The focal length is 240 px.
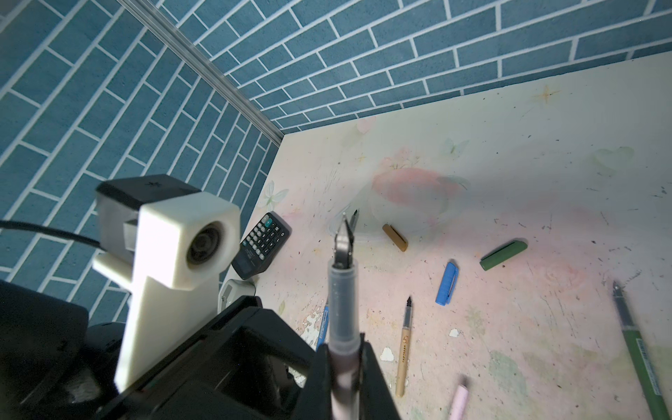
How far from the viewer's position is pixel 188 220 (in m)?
0.087

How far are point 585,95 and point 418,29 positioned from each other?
262mm

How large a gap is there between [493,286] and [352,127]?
1.459ft

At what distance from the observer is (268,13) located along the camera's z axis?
443mm

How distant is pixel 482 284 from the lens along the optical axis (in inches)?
12.64

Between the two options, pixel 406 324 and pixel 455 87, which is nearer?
pixel 406 324

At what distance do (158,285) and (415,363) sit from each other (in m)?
0.329

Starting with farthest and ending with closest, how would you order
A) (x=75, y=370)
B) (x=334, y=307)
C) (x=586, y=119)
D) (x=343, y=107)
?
(x=343, y=107) > (x=586, y=119) > (x=75, y=370) > (x=334, y=307)

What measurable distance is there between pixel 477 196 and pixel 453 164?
0.073 metres

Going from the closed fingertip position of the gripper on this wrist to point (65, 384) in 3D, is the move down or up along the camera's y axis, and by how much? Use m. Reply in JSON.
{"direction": "down", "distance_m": 0.022}

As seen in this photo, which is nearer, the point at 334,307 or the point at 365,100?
the point at 334,307

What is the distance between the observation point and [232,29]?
49.9 cm

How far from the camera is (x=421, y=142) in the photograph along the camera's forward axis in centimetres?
46.4

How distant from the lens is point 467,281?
33.2 cm

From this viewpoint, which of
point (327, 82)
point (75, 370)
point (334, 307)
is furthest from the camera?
point (327, 82)

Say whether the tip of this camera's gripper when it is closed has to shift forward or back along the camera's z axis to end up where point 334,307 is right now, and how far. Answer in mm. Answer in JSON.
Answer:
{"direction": "back", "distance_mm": 21}

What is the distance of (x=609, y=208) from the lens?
11.12 inches

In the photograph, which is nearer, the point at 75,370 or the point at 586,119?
the point at 75,370

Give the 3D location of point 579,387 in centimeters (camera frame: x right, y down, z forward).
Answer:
(24.4, 16.0, 24.1)

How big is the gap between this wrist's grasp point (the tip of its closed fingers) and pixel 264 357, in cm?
5.3

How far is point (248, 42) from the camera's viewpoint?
0.515 m

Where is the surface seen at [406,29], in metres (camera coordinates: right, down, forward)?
(0.107, -0.298, 0.395)

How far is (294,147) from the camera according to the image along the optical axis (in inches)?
27.90

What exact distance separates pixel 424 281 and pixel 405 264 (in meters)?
0.040

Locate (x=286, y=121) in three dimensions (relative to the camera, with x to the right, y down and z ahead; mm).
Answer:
(-170, -284, 727)

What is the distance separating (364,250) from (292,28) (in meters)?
0.423

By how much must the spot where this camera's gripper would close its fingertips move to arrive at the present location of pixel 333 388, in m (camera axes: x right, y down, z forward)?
(-0.002, 0.003, -0.015)
